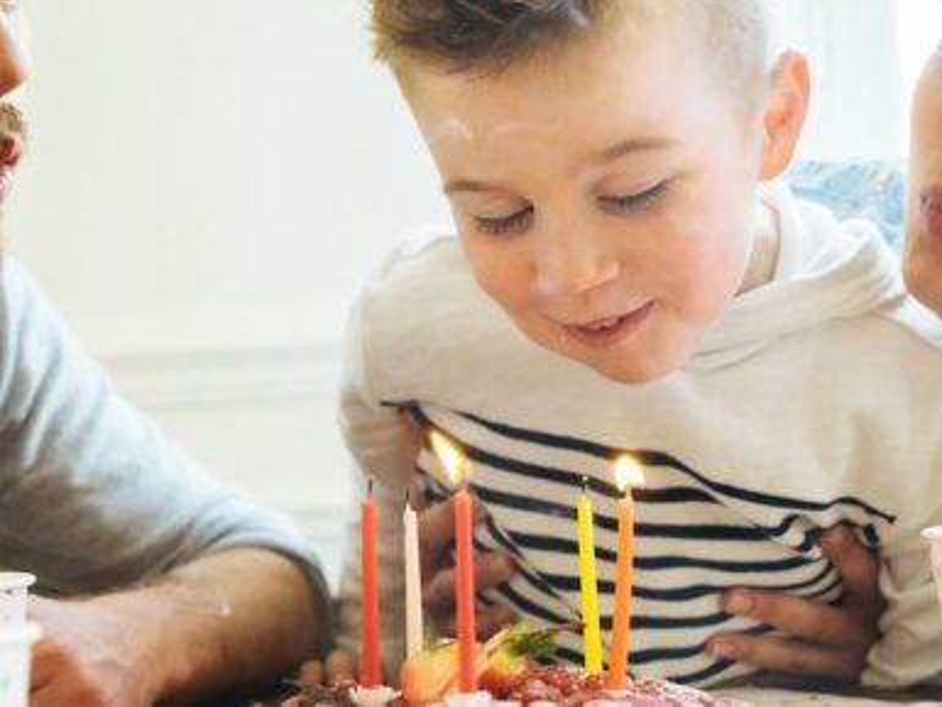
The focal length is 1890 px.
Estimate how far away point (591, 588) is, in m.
0.964
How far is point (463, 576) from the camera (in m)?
0.903
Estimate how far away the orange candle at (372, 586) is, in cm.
96.2
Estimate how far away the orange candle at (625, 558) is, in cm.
93.1
